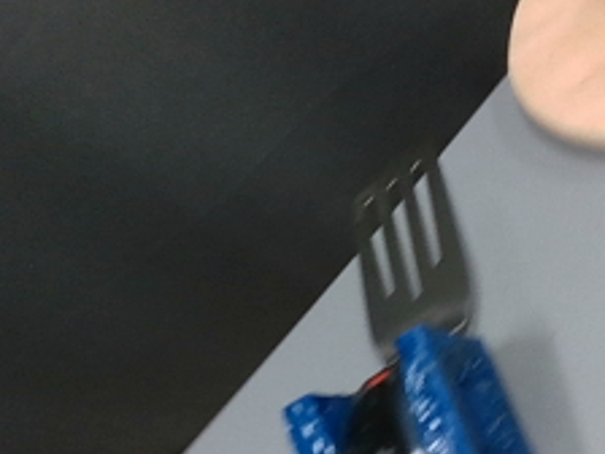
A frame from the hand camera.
[request] Estimate the depth separation of the point at <6, 12> relative to the point at <584, 406>. Answer in centimeters. Tell me briefly.
[reply] Around 18.7 cm, I think.
[request] How far from the camera would you say the point at <484, 398> is in centimeters? Tell me briefly.
[reply] About 22.0 cm from the camera.
[request] What distance is there between the point at <484, 398> and the point at <6, 12> in centimeters? Tell me briefly.
[reply] approx 30.3 cm
[request] Distance, the point at <182, 58> to the point at <584, 406> in centimeters? Tell me briefly.
[reply] Somewhere around 28.8 cm.
[request] Is the point at <214, 360> more in the foreground than the point at <330, 104>? True or false?
[reply] false
[request] Could you work out the distance between the point at <22, 204> and the point at <330, 104> in centimeters? Tell me briefly.
[reply] Just about 18.6 cm.
[request] Compute the depth of the point at <182, 58> in camera coordinates. Answer in centimeters. Answer in a sentence.
[reply] It's about 43.2 cm away.
[request] Does the point at <22, 204> fall at a range of less than 79 cm from the camera? True or false?
[reply] true
